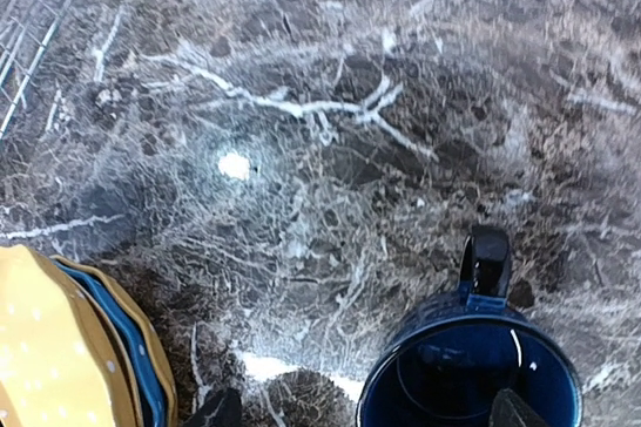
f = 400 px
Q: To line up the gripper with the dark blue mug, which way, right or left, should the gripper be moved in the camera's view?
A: right
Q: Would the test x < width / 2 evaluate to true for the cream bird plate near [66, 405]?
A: yes
